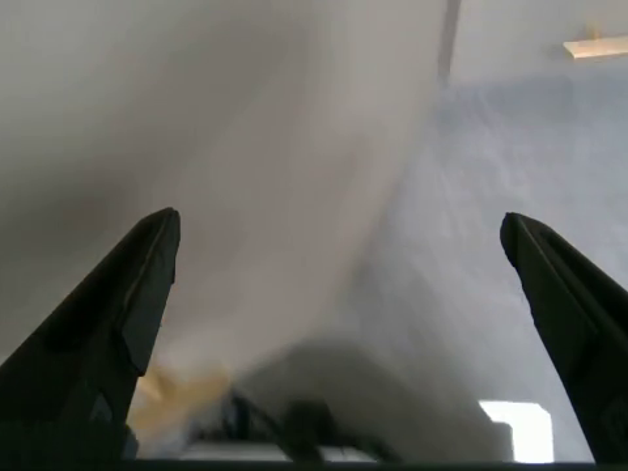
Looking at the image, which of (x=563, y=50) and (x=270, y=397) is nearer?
(x=563, y=50)

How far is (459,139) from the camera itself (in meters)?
0.742

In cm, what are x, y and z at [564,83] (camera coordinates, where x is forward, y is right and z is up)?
(71.0, 41.7, 25.4)

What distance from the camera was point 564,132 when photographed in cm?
70.2

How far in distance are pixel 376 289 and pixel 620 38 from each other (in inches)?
19.00

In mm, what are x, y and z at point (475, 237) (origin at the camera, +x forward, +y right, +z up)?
(714, 269, -3)

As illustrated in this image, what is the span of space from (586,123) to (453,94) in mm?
218

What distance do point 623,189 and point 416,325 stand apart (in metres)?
0.390

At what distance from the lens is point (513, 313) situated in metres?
0.684

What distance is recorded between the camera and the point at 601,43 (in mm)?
521

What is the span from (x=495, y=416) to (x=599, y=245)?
315mm

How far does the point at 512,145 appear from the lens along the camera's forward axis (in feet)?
2.361

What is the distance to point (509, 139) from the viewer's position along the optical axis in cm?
72.2

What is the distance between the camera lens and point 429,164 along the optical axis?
749 mm

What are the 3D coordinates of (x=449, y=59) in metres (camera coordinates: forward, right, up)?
(0.561, 0.177, 0.232)

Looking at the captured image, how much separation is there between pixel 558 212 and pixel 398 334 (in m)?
0.326

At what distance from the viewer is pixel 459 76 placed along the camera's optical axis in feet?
2.001

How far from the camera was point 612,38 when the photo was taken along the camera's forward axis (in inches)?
20.52

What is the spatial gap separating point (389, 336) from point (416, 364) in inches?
2.44
